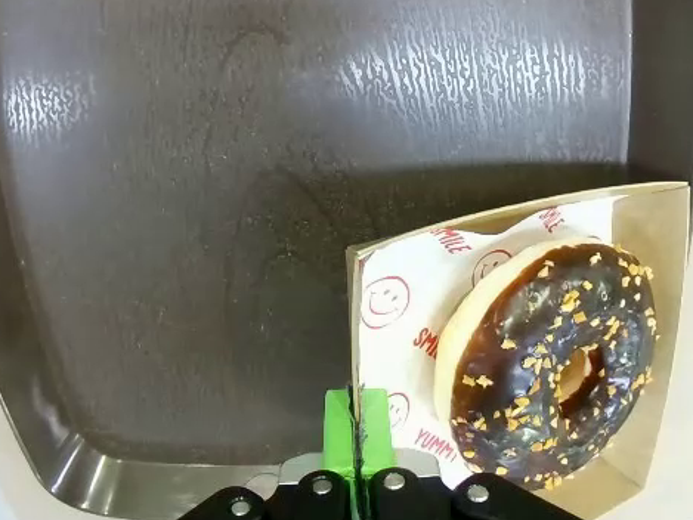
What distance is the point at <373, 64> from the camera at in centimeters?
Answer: about 17.5 cm
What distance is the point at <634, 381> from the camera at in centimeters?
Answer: about 17.6 cm
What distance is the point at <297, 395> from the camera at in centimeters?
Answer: about 22.7 cm
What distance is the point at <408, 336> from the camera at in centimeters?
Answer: about 16.8 cm
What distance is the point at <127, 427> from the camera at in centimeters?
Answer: about 23.5 cm
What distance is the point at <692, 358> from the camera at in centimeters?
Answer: about 23.5 cm
